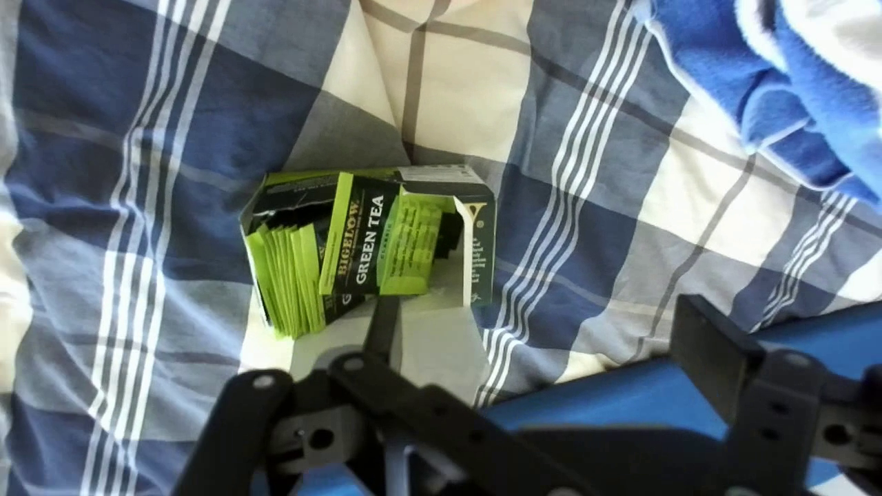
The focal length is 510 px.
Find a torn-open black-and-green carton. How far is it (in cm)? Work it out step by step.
Location: (375, 231)
Opposite edges: (248, 257), (494, 244)
Span in the image = √((494 - 248)² + (257 - 244)²) = 246 px
Real span ≈ 13.3 cm
Distance = focal length · real span / span in the image = 510 · 13.3 / 246 = 27.6 cm
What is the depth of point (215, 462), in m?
0.09
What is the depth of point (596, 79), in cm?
36.8
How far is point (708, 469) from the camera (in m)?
0.08
